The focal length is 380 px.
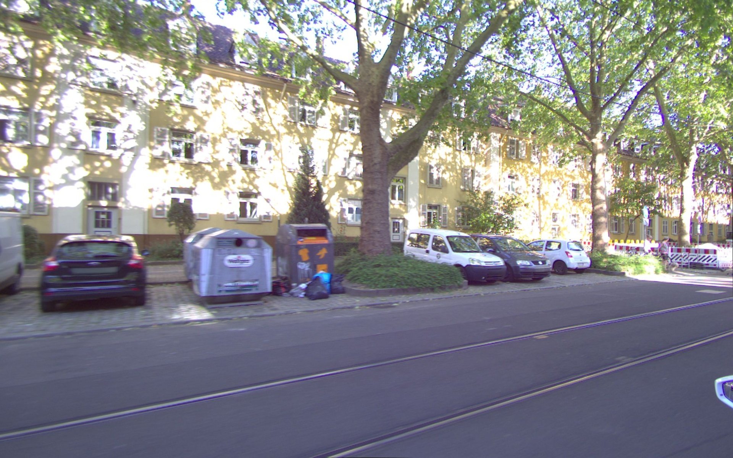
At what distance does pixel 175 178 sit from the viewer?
19553 millimetres

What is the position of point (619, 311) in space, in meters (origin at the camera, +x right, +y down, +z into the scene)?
(5.14, 1.56, 7.71)

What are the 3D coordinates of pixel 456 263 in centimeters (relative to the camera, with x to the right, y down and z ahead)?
(290, 100, 1245)

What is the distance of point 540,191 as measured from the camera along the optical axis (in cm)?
3424

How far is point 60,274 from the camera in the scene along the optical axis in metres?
6.97

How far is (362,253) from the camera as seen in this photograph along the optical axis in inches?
458

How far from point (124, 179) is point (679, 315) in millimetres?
21409

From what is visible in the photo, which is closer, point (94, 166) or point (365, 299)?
point (365, 299)

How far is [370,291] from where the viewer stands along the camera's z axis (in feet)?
31.7

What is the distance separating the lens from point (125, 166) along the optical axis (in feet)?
60.0

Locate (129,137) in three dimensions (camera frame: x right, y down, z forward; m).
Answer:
(-11.69, -4.44, 18.35)

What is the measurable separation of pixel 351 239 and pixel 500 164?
596 inches

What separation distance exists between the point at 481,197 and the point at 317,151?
11.4 m

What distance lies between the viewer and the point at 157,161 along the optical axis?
1915 cm

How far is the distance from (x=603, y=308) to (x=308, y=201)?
1489cm

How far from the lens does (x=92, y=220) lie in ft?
58.6

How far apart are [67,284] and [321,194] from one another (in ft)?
47.9

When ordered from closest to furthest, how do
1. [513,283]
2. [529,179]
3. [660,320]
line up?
[660,320]
[513,283]
[529,179]

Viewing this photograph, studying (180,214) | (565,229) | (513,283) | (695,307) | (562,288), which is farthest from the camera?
(565,229)

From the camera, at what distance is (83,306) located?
7.64 m

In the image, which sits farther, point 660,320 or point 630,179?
point 630,179

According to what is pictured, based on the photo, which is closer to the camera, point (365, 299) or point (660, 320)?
point (660, 320)

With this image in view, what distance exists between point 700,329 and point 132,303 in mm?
10744
